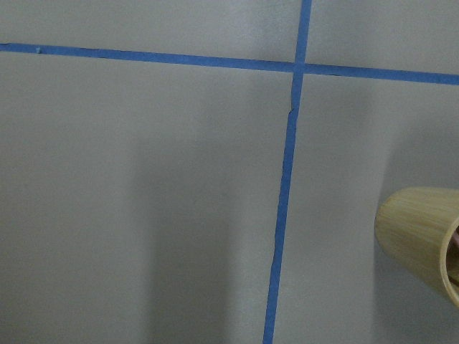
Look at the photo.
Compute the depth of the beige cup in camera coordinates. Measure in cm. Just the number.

24.9

